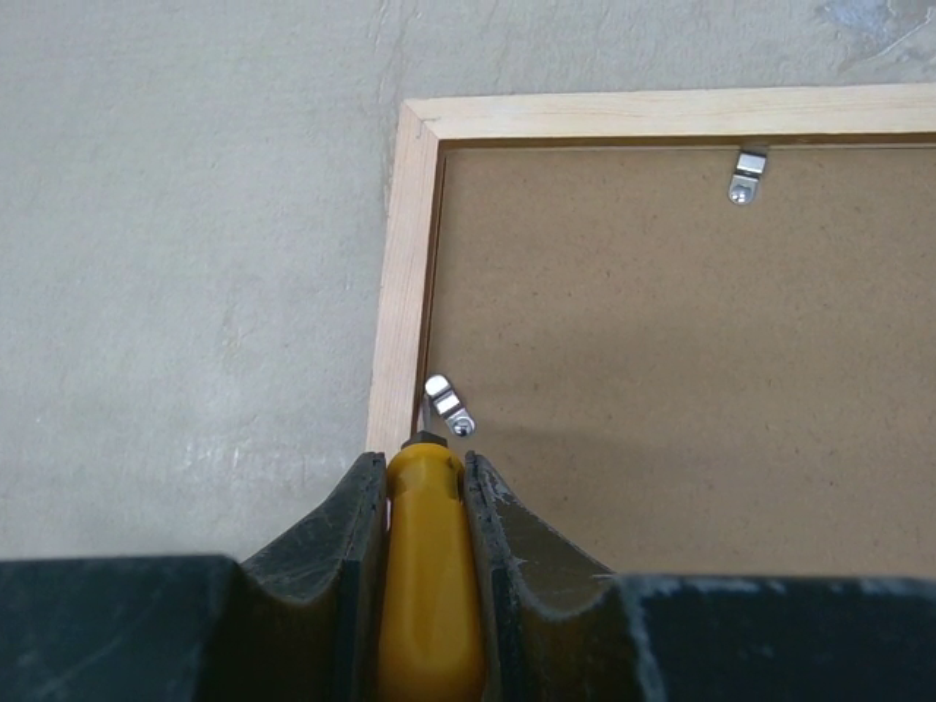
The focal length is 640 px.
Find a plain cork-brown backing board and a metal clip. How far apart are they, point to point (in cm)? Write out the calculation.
Plain cork-brown backing board: at (746, 376), depth ≈ 18.8 cm
Metal clip: at (440, 394), depth ≈ 20.8 cm
Offset across the image ≈ 9.1 cm
Depth offset = 20.8 - 18.8 = 2.0 cm
Straight-line distance = √(offset across the image² + depth offset²) = √(9.1² + 2.0²) = 9.3 cm
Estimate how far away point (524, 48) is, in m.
0.227
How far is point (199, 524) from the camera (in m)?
0.233
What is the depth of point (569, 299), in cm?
20.3
